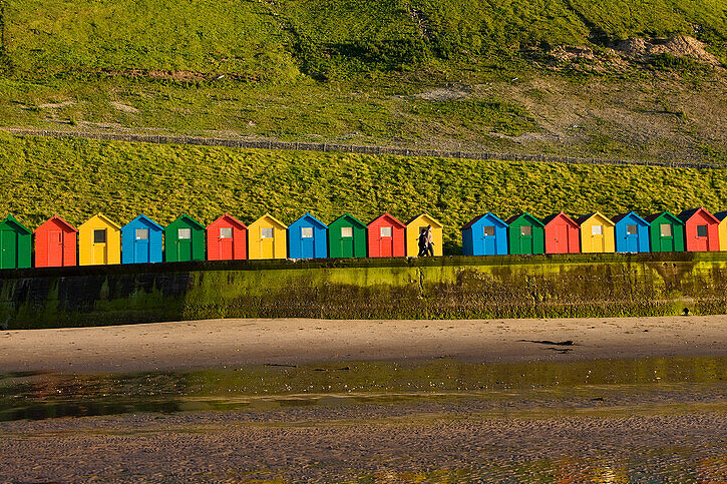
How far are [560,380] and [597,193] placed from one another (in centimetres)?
3630

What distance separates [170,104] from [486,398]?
63.7 m

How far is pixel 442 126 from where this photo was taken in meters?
64.9

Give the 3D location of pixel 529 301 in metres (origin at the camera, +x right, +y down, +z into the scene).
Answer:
(4.84, 1.72, 22.15)

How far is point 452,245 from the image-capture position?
3747 centimetres

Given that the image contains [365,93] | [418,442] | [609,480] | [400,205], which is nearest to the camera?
[609,480]

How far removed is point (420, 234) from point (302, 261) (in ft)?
28.5

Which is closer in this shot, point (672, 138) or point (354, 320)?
point (354, 320)

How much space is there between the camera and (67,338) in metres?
19.6

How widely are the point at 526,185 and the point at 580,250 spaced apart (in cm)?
1571

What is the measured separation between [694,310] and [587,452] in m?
16.9

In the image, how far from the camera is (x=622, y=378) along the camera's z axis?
12.1m

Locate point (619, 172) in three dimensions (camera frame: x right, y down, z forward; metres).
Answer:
(17.22, -4.64, 50.37)

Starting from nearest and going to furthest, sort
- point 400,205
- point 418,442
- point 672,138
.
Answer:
point 418,442 → point 400,205 → point 672,138

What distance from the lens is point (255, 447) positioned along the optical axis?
8.13m

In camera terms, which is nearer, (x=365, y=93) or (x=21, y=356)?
(x=21, y=356)

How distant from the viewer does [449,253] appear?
36.4 m

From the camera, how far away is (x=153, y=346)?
17.8 meters

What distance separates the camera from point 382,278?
22.0 m

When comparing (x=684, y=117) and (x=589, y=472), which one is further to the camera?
(x=684, y=117)

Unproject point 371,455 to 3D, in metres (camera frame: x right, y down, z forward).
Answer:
(0.09, 2.06, 7.62)

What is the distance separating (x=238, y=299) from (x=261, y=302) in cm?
64

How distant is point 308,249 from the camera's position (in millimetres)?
31797
